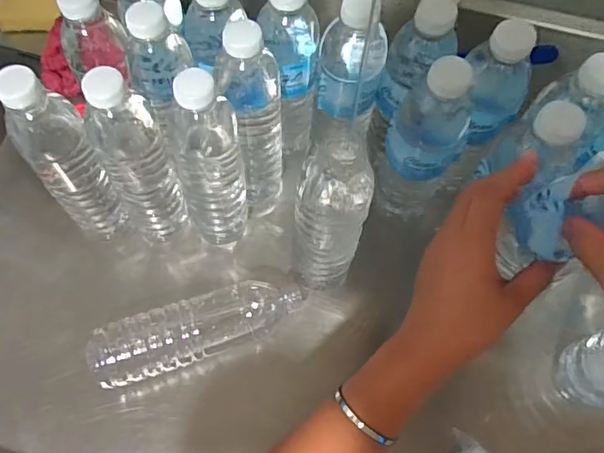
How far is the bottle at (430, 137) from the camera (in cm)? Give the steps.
Edge pixels: (465, 59), (388, 213)
Real size ~ 16.1 cm
Apparent size = sqrt((465 - 388)**2 + (213 - 59)**2) = 172 px
Focal length ~ 490 px
Distance from the camera = focal length * real size / apparent size = 490 * 16.1 / 172 = 45.9 cm
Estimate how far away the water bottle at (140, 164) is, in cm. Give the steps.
Edge pixels: (92, 69), (176, 235)
Real size ~ 17.2 cm
Apparent size = sqrt((176 - 92)**2 + (235 - 69)**2) = 186 px
Distance from the camera = focal length * real size / apparent size = 490 * 17.2 / 186 = 45.3 cm
